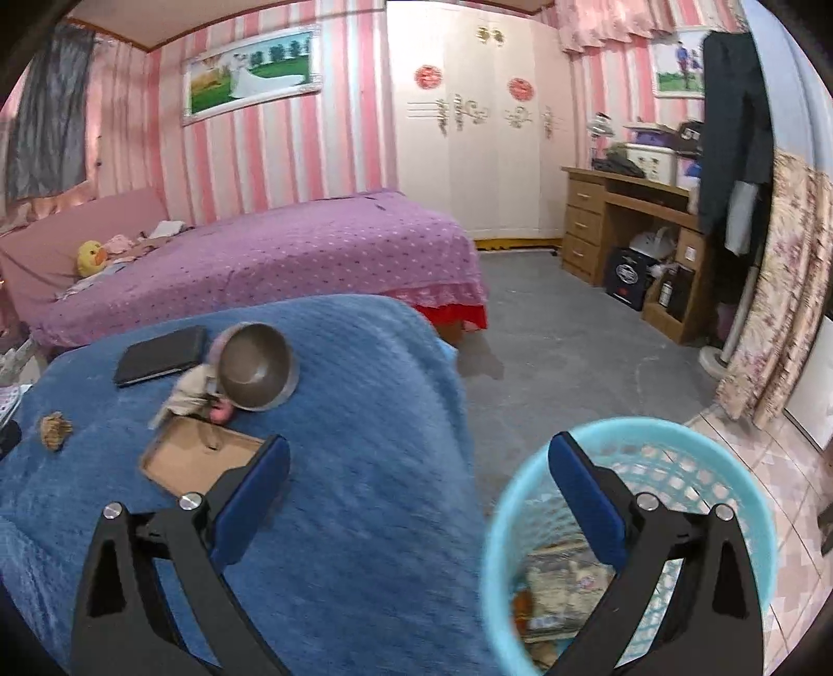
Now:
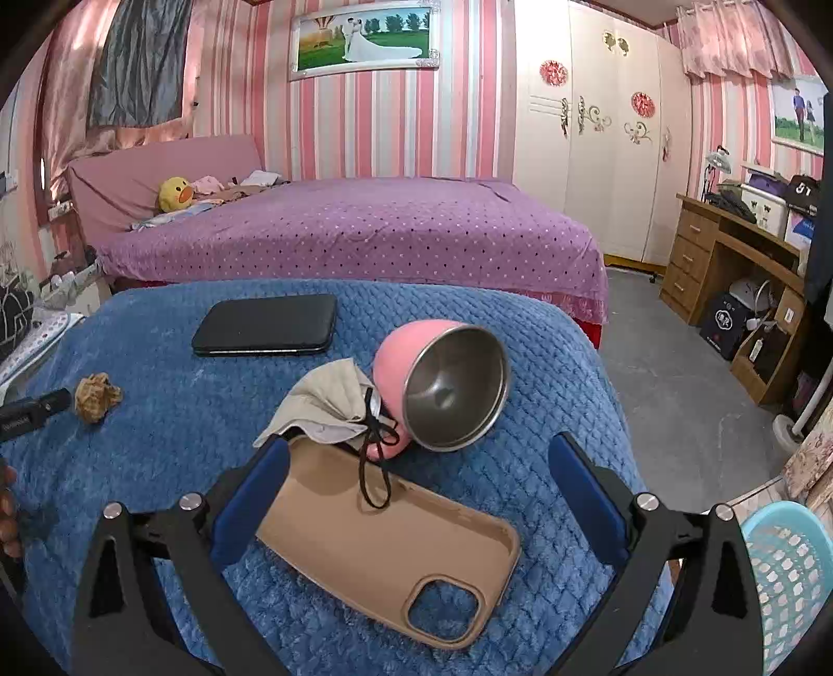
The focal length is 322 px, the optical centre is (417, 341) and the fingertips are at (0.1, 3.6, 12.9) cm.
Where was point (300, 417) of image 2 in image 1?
[171, 404]
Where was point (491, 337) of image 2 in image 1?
[273, 328]
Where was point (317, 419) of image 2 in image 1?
[179, 402]
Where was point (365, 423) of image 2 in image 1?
[205, 399]
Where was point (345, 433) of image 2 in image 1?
[193, 406]
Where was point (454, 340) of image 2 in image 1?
[248, 335]
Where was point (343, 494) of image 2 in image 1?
[197, 446]
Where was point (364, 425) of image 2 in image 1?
[205, 400]
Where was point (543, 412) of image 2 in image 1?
[327, 374]
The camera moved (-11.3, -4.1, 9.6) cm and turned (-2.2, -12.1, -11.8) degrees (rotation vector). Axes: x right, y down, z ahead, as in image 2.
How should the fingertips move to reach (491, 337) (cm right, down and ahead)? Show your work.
Same point in image 1: (273, 328)
Lens distortion: too large to triangulate
Depth: about 18.7 cm
Right of the camera = (x - centre x) * depth / focal length = (491 - 417) * 18.7 / 322 = 4.3 cm
Down from the camera = (y - centre y) * depth / focal length = (337 - 341) * 18.7 / 322 = -0.2 cm
From the fingertips = (right, down, depth) - fingertips = (4.3, -0.2, 18.7) - (0.1, 3.6, 12.9) = (4.2, -3.8, 5.8) cm
Is that point where the fingertips would close? no
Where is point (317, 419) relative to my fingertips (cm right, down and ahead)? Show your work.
Same point in image 1: (179, 402)
Lens distortion: large, but it has little effect on this depth
Corrected for the turn = (179, 402) rotated by (2.2, 12.1, 11.8) degrees = (266, 346)
Parallax in y = 346 - 419 = -73 px
Pixels from centre = 346 - 341 = 5 px
Depth = (focal length * move down - pixels from centre * move ahead) / parallax = (322 * (-4.1) - 5 * 9.6) / (-73) = (-1320.2 - 48) / (-73) = -1368.2 / (-73) = 18.7 cm
Right of the camera: about -6.1 cm
Down from the camera: about 4.8 cm
From the fingertips = (right, down, depth) - fingertips = (-6.1, 4.8, 18.7) - (0.1, 3.6, 12.9) = (-6.2, 1.2, 5.8) cm
Is that point where the fingertips would close? no
